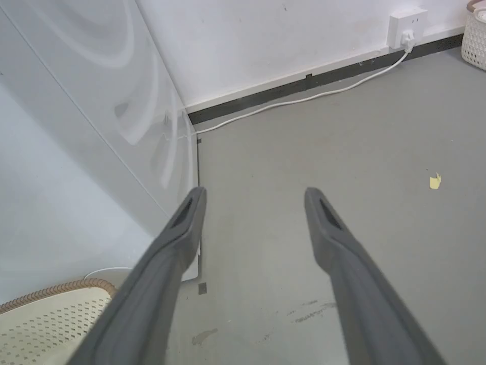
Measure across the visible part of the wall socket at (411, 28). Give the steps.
Real size ≈ 10.6 cm
Edges: (388, 26), (424, 30)
Size in the image = √((424 − 388)² + (30 − 26)²) = 36 px
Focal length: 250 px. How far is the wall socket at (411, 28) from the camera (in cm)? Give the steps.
Depth = focal length × real size / size in the image = 250 × 10.6 / 36 = 73.6 cm
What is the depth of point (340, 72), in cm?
76.8
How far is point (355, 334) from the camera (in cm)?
6.2
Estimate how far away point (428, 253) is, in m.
0.416
